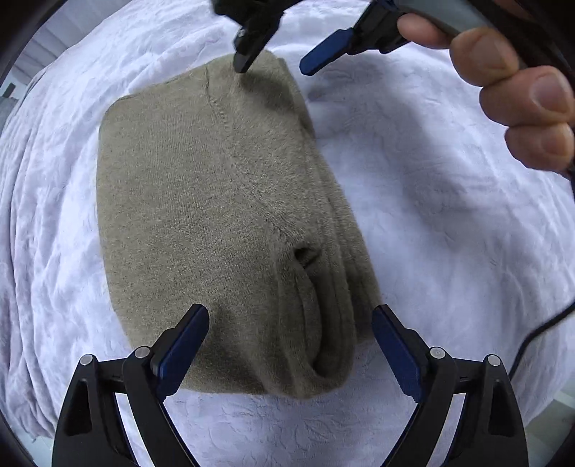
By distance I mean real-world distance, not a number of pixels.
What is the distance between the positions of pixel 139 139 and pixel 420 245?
301mm

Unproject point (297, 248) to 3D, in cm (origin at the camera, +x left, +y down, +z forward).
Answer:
(-0.6, 0.2, 15.8)

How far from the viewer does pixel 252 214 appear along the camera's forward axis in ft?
0.54

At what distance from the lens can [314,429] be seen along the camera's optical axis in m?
0.15

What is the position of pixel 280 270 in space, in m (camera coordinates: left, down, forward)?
(0.006, 0.018, 0.158)

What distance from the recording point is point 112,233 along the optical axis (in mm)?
171

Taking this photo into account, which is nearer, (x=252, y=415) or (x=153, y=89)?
(x=252, y=415)

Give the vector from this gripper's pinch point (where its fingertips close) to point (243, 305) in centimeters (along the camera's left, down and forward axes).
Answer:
(3.4, 1.0, 2.7)

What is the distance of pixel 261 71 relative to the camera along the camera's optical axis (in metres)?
0.18

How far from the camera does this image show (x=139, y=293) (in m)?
0.16

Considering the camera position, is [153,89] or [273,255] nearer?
[273,255]

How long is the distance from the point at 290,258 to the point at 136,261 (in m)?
0.14

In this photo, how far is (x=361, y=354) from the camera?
0.16 meters

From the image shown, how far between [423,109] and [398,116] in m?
0.04

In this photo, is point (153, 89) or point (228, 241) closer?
point (228, 241)

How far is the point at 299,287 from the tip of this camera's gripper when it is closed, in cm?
2.5

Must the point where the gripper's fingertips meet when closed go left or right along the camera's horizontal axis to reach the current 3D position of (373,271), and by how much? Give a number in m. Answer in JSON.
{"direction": "right", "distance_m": 0.065}

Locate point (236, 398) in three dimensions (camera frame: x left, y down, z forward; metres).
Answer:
(0.048, 0.139, 0.161)

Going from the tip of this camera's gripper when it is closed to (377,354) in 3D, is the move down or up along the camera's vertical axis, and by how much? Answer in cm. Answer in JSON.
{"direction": "down", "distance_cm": 5.5}

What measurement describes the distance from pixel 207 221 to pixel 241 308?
73mm

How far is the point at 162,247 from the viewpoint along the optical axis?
0.548 ft

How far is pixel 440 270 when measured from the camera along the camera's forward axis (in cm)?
16.1

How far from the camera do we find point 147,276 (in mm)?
164

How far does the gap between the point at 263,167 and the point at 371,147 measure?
0.10 metres

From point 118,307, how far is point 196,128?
0.623ft
